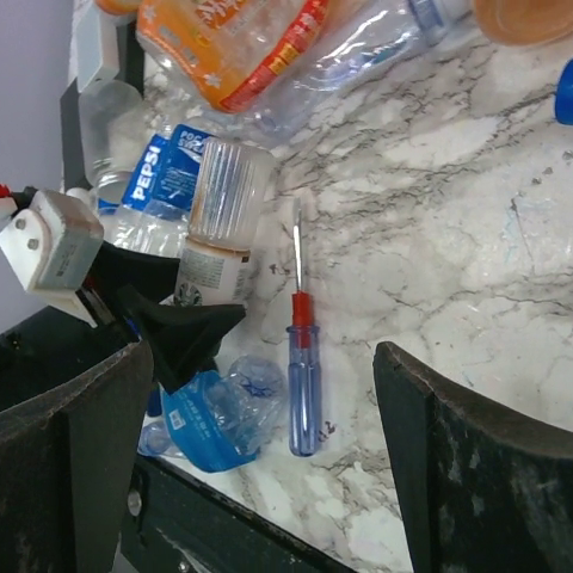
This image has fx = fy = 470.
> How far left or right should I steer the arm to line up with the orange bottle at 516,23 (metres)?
Around 0.123 metres right.
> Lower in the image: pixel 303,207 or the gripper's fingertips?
In the image, the gripper's fingertips appear lower than pixel 303,207.
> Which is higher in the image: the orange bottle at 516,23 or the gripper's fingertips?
The orange bottle at 516,23 is higher in the image.
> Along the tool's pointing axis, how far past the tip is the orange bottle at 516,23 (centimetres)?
About 16.4 centimetres along the axis.
